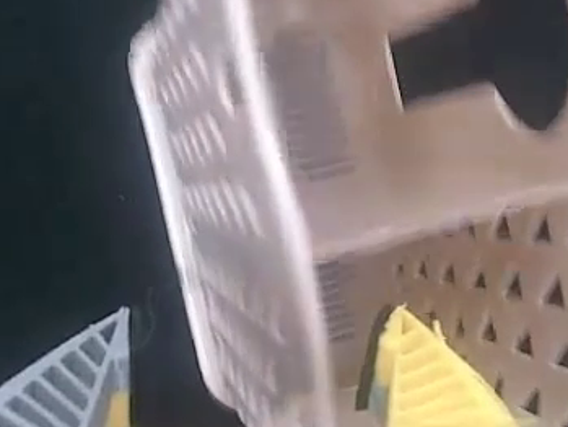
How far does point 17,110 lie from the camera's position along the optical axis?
0.815 ft

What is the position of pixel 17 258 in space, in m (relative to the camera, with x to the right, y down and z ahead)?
(-0.092, 0.015, 0.249)

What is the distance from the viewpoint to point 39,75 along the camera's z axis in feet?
0.821

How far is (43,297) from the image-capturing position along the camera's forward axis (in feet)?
0.824

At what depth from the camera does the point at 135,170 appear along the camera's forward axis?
25.9 cm

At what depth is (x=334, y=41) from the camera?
267mm

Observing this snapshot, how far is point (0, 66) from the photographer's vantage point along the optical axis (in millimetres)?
247

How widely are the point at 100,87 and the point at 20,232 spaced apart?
58 millimetres

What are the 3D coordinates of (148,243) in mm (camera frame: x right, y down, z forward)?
(-48, 11, 260)

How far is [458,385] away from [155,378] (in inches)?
6.49

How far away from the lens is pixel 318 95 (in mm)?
267

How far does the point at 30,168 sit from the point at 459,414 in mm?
186

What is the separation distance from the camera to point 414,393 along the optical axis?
0.374ft

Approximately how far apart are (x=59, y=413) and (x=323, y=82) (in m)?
0.187

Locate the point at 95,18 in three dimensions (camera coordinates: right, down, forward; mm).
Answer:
(-66, -68, 255)

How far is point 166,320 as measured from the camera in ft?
0.859
